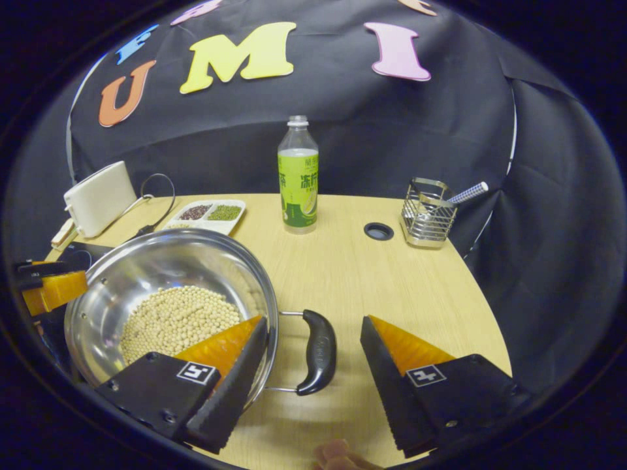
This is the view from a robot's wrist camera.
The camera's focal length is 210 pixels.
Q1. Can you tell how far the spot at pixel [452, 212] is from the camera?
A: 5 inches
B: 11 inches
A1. B: 11 inches

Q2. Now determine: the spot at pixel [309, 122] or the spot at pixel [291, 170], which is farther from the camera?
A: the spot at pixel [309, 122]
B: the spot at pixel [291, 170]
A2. A: the spot at pixel [309, 122]

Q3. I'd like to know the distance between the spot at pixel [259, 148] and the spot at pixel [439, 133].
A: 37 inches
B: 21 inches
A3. B: 21 inches

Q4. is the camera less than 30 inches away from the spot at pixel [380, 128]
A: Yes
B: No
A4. A: Yes

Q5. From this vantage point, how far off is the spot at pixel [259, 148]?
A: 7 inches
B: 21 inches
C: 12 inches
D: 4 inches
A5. B: 21 inches

